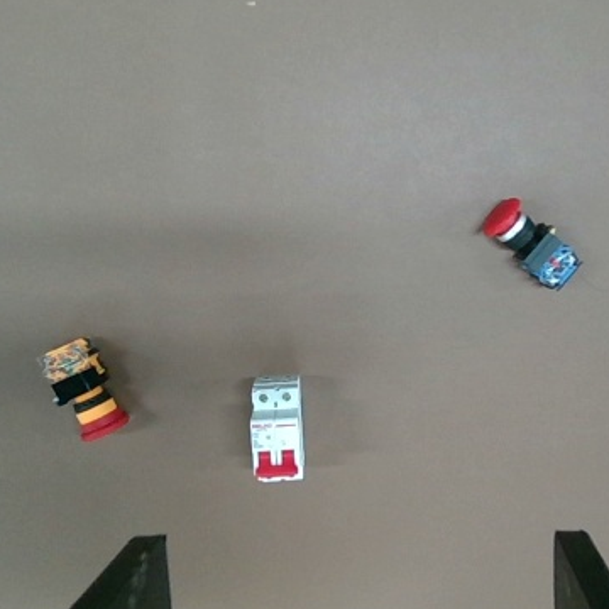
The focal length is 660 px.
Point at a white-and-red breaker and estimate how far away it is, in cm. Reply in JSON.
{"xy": [278, 430], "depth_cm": 48.6}
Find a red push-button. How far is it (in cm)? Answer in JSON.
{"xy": [526, 241], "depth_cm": 51.8}
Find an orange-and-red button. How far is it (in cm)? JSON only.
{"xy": [85, 388], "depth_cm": 49.7}
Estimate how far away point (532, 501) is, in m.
0.595
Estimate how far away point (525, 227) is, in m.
0.512
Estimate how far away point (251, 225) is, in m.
0.519
